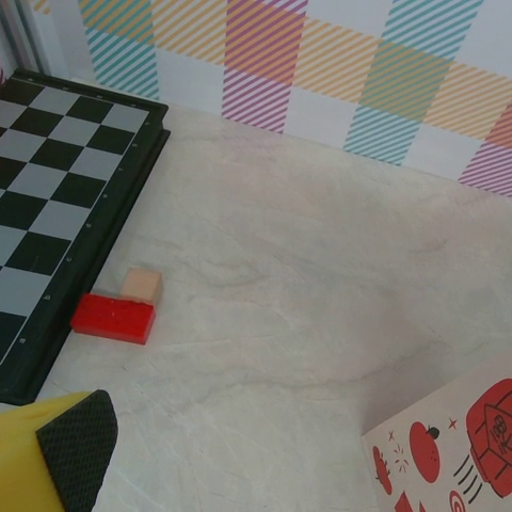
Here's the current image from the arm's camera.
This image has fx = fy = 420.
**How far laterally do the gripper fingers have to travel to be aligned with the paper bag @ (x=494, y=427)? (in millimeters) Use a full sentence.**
In the left-right direction, the paper bag @ (x=494, y=427) is displaced from the claw by 90 millimeters right.

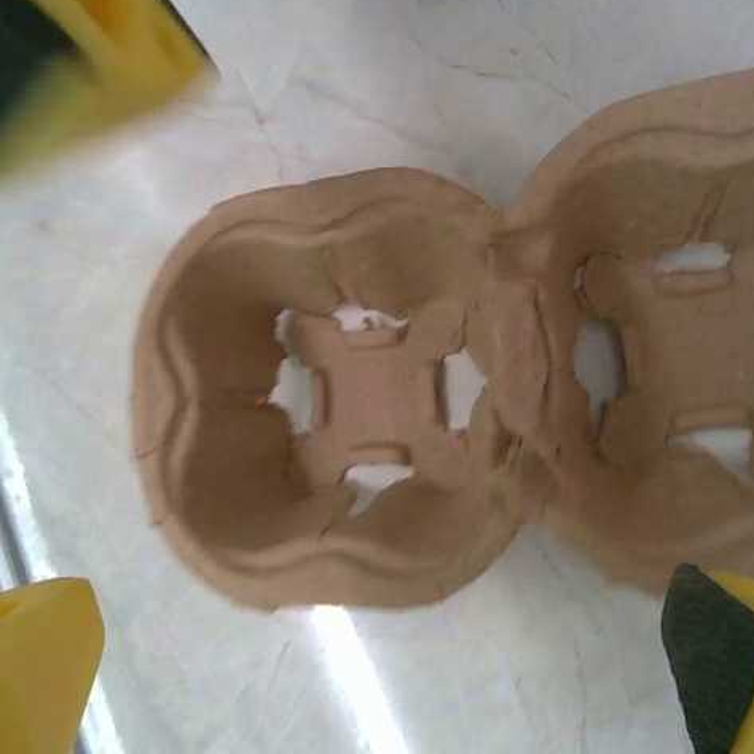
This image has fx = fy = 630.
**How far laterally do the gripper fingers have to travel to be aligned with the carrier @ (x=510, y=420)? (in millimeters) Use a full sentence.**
In the left-right direction, the carrier @ (x=510, y=420) is displaced from the claw by 27 millimeters right.

